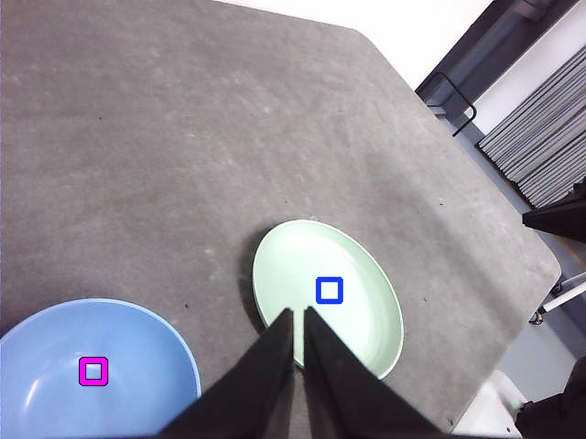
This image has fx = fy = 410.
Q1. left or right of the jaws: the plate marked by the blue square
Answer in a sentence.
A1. The plate marked by the blue square lies to the gripper's right.

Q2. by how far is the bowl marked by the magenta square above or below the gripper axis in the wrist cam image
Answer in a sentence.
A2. In the gripper's frame, the bowl marked by the magenta square sits relative to its pointing line, up or down, at 15.1 centimeters down.

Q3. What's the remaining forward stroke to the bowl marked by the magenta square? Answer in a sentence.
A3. Along the gripper's pointing direction, the bowl marked by the magenta square lies ahead of the fingertips by 15.5 centimeters.

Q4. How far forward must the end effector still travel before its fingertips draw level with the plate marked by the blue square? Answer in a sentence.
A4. Along where the gripper points, the separation between its tips and the plate marked by the blue square is 33.0 centimeters.

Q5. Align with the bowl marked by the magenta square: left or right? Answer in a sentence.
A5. Relative to the end effector, the bowl marked by the magenta square falls on the left.

